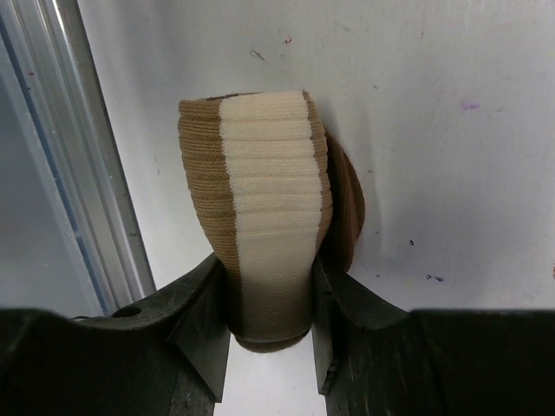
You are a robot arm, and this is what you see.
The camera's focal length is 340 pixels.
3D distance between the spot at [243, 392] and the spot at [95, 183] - 0.174 m.
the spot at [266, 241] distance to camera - 0.106 m.
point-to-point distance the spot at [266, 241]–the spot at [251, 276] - 0.013 m.
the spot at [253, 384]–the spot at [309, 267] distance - 0.149 m.
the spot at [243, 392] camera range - 0.234 m.
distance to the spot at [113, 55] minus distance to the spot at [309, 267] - 0.059 m.
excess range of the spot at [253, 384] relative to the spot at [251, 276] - 0.114 m.
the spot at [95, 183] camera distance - 0.226 m.
